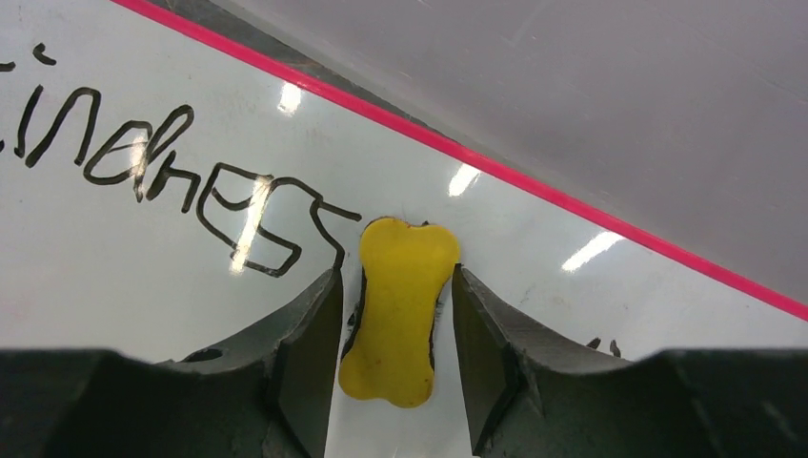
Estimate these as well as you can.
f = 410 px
How far would the fingers have to move in a straight line to touch the yellow bone-shaped eraser? -> 0.4 inches.
